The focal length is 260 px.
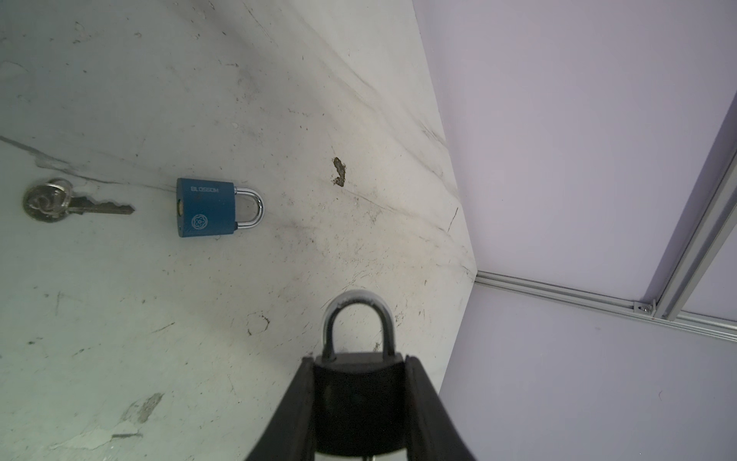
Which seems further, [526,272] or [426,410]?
[526,272]

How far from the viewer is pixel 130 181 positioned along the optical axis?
0.16 meters

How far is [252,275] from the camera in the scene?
0.751 feet

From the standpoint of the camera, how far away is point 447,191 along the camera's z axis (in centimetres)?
55.1

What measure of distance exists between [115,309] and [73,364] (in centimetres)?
3.2

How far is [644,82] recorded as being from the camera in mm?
343

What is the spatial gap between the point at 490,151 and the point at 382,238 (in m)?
0.31

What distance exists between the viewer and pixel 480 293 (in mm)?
801

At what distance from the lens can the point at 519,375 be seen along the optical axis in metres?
0.64

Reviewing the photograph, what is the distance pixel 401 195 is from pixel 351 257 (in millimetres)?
138

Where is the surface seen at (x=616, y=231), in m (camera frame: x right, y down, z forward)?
(0.499, 0.007, 0.507)

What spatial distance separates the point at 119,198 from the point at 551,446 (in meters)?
0.80

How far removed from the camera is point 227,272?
0.21 meters

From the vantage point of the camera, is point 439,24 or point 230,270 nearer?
point 230,270

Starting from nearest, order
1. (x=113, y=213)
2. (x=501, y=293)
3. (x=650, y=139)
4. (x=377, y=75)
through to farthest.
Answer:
(x=113, y=213) < (x=377, y=75) < (x=650, y=139) < (x=501, y=293)

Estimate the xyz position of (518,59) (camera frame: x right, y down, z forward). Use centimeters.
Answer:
(23.8, -23.8, 39.4)

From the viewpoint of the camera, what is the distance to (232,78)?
0.663 ft
